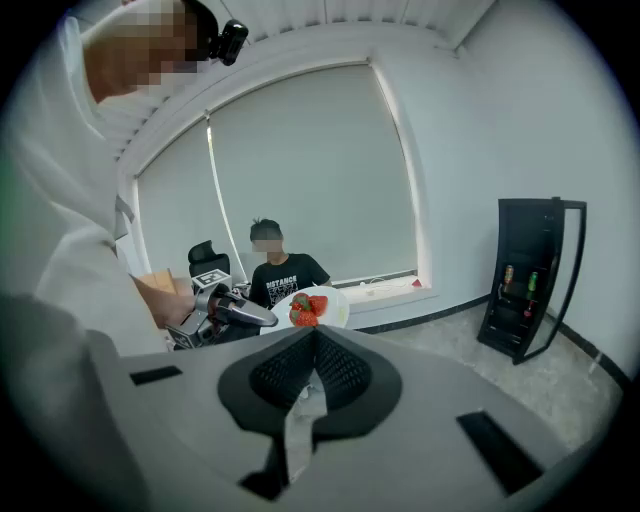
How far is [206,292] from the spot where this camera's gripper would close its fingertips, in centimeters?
22.0

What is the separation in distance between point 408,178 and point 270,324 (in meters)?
1.341

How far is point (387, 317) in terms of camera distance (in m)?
1.246

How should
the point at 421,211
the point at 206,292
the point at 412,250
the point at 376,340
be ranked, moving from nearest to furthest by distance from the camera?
the point at 376,340, the point at 206,292, the point at 421,211, the point at 412,250

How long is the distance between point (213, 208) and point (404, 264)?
6.294 ft

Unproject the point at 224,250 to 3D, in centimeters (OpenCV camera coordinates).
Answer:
(-100.1, -3.9, 142.5)

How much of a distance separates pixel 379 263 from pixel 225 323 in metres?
1.261

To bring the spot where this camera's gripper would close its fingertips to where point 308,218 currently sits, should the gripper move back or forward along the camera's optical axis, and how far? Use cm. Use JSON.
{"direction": "forward", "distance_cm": 112.1}

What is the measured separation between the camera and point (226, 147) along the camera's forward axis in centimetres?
110.4

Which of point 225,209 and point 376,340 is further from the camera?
point 225,209

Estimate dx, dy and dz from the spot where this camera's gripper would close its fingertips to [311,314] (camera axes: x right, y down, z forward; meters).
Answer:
(-0.006, 0.032, 0.096)

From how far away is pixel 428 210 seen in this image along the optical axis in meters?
0.943

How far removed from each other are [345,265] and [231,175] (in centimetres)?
133.5

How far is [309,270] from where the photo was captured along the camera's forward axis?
3.320ft

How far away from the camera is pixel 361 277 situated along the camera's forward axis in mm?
1339

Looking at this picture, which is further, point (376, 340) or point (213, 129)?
point (213, 129)

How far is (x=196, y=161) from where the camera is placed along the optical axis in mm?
1163

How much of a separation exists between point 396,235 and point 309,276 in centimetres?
80.0

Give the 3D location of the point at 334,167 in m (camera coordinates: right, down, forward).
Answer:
(0.110, -0.677, 1.082)

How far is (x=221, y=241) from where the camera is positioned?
1.397m

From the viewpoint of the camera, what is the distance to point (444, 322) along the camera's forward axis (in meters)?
1.140

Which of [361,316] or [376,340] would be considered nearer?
[376,340]

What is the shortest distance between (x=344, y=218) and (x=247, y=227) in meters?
0.883

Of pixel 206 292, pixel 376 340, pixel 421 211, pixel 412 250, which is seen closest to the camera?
pixel 376 340

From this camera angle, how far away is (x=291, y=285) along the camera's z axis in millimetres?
975

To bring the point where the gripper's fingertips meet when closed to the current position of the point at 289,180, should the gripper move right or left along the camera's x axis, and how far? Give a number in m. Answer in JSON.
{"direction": "left", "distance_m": 0.245}

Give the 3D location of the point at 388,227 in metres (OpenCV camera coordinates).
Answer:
(0.563, -0.221, 1.178)
